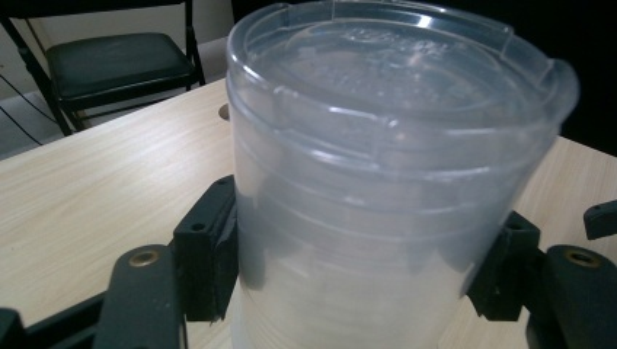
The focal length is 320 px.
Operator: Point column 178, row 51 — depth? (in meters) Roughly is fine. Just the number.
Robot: 1.03
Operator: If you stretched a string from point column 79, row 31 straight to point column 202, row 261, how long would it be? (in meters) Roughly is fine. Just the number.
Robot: 1.40
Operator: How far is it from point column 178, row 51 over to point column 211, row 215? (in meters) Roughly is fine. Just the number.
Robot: 1.12
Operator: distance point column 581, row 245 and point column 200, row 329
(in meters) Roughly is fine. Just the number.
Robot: 0.31
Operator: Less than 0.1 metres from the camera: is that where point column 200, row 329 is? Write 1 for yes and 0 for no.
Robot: 0
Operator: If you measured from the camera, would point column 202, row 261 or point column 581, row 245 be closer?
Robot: point column 202, row 261
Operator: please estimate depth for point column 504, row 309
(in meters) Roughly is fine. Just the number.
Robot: 0.08
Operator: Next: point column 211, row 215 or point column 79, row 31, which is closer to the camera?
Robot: point column 211, row 215
